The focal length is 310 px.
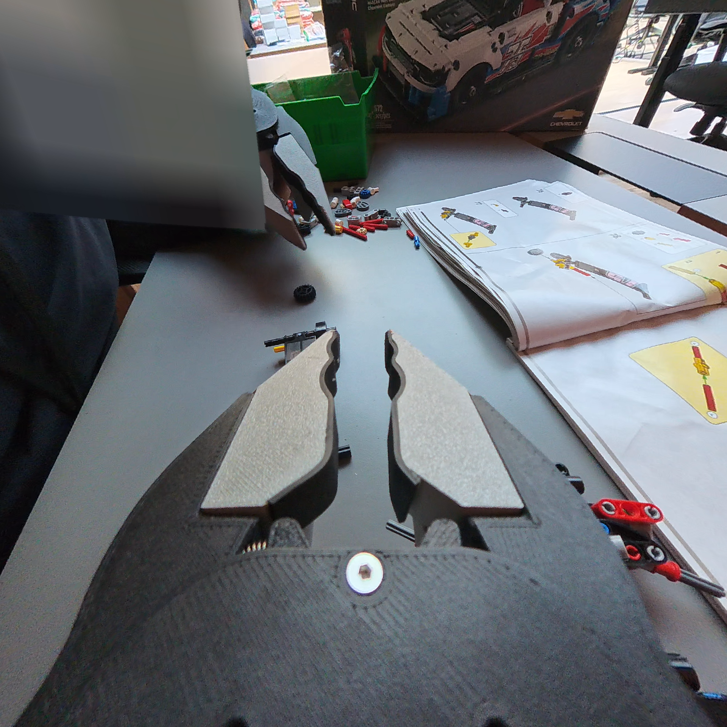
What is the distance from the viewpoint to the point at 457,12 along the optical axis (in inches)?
18.43

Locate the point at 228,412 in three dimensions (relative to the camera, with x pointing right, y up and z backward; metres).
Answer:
(-0.039, -0.014, -0.087)

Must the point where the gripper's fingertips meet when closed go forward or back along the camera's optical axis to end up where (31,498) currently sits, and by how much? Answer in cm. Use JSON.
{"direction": "forward", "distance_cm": 6.4}

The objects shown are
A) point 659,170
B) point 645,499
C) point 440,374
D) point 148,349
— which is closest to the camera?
point 440,374

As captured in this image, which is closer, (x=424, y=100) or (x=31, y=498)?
(x=31, y=498)

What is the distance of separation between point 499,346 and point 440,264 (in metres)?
0.120

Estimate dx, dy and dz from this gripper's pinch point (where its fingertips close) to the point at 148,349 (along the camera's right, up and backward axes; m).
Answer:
(-0.190, -0.001, -0.117)

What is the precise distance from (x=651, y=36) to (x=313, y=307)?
19.026 ft

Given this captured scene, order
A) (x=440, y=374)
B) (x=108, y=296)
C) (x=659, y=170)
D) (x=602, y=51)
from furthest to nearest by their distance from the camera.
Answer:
(x=602, y=51) → (x=659, y=170) → (x=108, y=296) → (x=440, y=374)

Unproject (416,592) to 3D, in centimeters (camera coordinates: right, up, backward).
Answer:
(0.8, -3.6, -4.8)

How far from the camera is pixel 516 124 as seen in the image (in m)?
0.536

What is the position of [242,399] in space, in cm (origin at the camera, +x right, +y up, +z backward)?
(-3.7, -1.1, -9.3)

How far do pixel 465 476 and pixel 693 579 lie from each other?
0.131 m

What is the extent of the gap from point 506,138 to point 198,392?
0.631 meters

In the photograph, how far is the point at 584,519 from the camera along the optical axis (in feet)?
0.203

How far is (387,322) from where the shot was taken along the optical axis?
0.260 meters

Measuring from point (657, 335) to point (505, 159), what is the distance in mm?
389

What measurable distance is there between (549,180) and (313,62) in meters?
0.703

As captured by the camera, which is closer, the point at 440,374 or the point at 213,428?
the point at 213,428

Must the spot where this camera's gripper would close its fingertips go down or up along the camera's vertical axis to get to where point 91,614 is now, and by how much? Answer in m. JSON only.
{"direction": "down", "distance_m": 0.053}

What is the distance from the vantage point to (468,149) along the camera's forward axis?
0.512 m

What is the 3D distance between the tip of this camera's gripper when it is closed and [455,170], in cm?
43.5

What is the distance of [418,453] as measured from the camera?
2.98 inches

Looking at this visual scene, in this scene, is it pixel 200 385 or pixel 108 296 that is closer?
pixel 200 385

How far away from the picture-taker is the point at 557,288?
23.3 centimetres

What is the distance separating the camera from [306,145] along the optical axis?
0.948ft

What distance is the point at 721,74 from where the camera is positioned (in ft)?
4.830
